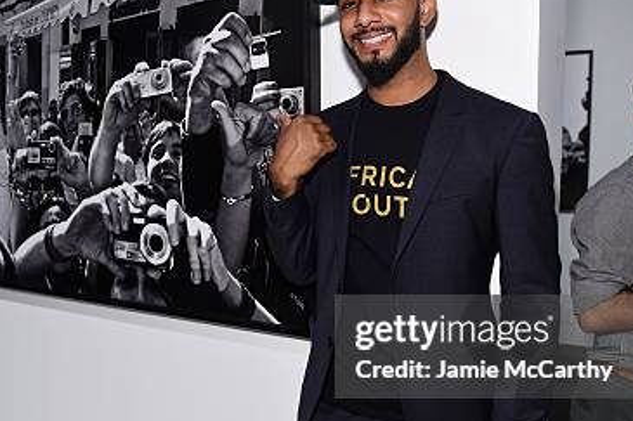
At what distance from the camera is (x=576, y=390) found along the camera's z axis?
1.94m

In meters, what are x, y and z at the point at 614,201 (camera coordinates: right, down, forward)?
(0.73, -0.02, 1.91)

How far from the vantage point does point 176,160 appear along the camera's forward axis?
2.08 meters

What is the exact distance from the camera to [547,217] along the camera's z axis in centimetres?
144

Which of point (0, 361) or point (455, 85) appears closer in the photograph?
point (455, 85)

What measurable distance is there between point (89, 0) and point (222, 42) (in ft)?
1.92

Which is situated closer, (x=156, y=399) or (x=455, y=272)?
(x=455, y=272)

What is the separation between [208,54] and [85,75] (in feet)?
1.72

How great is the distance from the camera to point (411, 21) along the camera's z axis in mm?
1508

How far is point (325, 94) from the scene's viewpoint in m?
1.90

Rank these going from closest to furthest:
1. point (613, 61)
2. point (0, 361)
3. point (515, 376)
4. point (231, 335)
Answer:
point (515, 376), point (231, 335), point (0, 361), point (613, 61)

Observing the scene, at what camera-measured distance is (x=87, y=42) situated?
227 cm

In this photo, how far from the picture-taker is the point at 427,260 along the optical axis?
1464 mm

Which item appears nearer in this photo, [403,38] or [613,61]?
[403,38]

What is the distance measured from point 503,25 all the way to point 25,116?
1645mm

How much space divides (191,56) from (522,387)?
3.97 ft

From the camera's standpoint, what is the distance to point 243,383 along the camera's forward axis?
2.10 meters

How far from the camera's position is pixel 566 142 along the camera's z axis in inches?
222

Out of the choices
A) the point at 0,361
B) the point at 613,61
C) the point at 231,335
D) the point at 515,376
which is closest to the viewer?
the point at 515,376

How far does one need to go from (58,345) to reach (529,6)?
1894mm

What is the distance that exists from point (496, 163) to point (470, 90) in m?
0.18

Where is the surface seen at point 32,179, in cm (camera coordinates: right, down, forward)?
(-99, -11, 248)

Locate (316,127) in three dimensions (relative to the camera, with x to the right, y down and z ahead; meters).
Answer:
(0.00, -0.17, 1.52)
